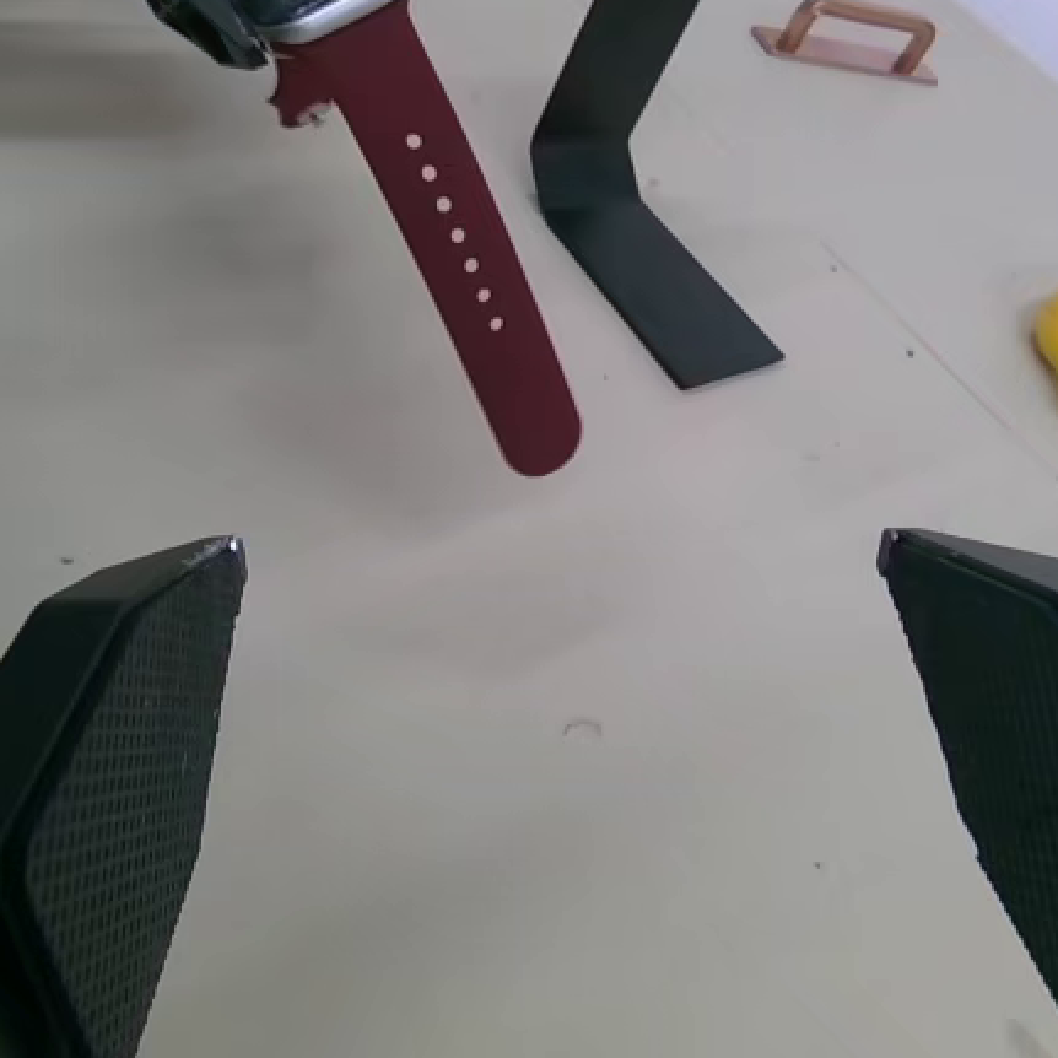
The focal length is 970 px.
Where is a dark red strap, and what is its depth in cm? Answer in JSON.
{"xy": [371, 65], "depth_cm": 18.0}
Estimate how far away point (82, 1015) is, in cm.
6.2
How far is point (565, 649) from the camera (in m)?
0.242
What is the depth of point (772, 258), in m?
0.396
